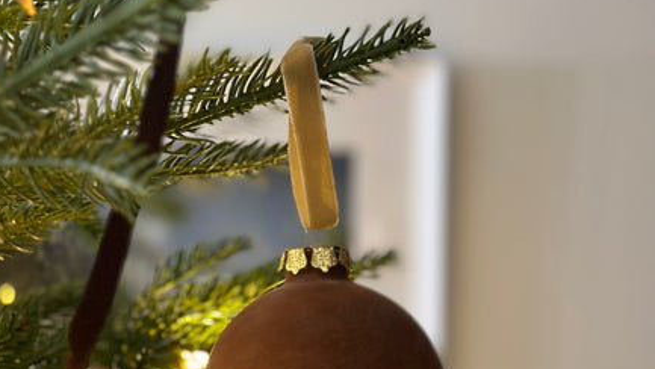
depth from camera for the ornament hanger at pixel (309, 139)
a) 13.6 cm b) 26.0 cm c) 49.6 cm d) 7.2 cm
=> c)
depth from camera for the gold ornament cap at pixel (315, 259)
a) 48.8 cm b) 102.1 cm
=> a)
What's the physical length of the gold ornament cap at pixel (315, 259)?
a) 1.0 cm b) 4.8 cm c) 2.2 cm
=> c)
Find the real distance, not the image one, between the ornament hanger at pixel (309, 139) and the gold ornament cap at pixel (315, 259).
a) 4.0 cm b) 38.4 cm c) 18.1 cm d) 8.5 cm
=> a)
